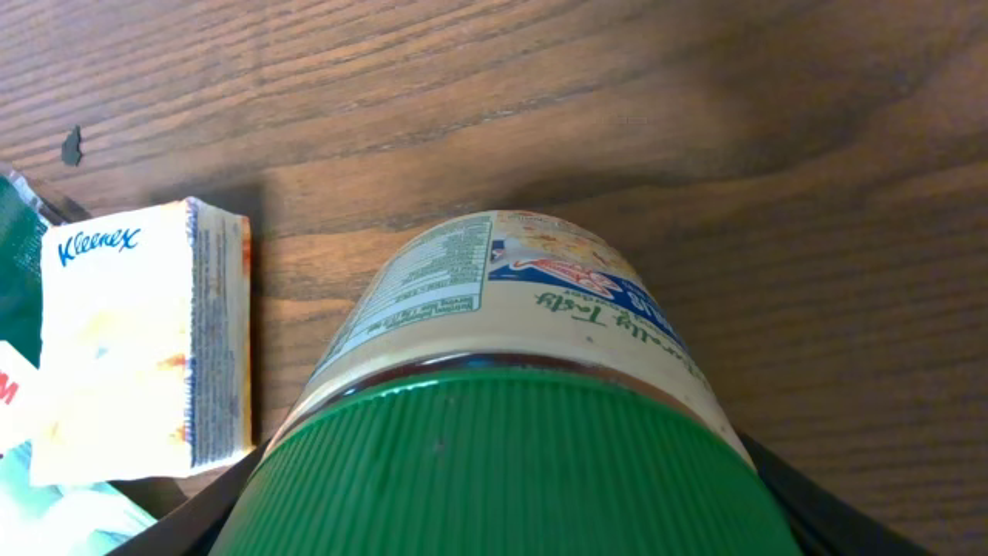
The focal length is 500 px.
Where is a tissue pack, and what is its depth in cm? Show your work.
Location: (145, 269)
Edges: (139, 211), (141, 476)
Size in the image = sqrt((141 - 139)^2 + (476 - 211)^2) = 265 px
True size: about 6.9 cm
Depth = focal length * true size / size in the image = 500 * 6.9 / 265 = 13.0 cm
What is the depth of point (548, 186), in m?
0.139
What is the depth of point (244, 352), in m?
0.146
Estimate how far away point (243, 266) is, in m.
0.152
